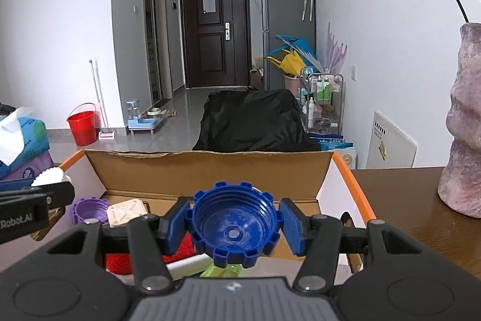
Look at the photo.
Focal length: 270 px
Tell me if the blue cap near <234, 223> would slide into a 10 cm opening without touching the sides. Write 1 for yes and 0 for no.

1

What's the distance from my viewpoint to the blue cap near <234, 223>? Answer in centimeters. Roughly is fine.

14

